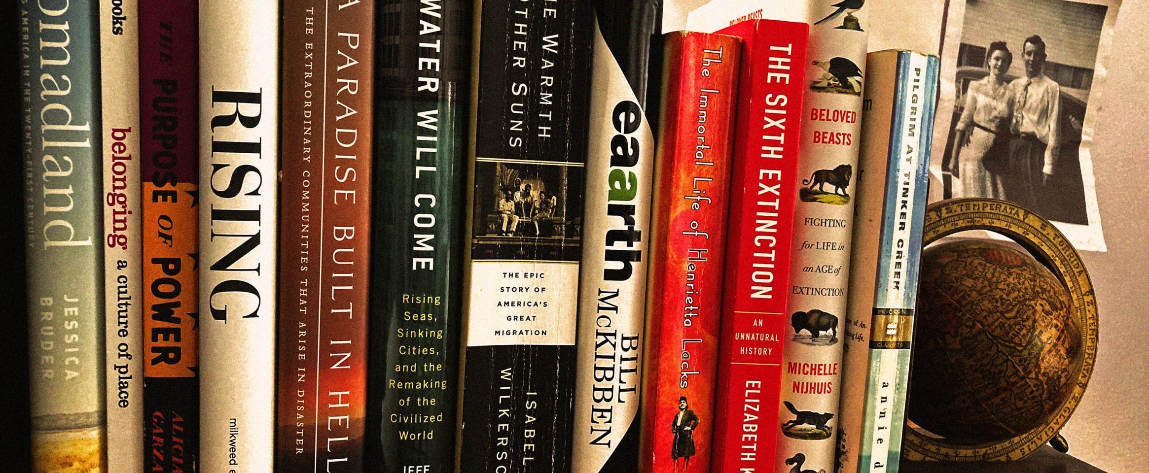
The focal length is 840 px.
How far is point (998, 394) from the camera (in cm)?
29.7
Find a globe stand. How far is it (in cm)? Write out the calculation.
Pixel: (1079, 302)
Opposite edges: (1008, 460), (1019, 206)
Span in pixels = √((1019 − 1008)² + (460 − 206)²) = 254 px
Physical span ≈ 9.7 cm
Distance = focal length × physical span ÷ span in pixels = 840 × 9.7 ÷ 254 = 32.1 cm
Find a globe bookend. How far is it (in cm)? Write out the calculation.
Pixel: (997, 334)
Opposite edges: (981, 458), (1011, 203)
Span in pixels = √((1011 − 981)² + (458 − 203)²) = 257 px
Physical span ≈ 9.3 cm
Distance = focal length × physical span ÷ span in pixels = 840 × 9.3 ÷ 257 = 30.4 cm
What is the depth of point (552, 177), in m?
0.243
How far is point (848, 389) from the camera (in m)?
0.271
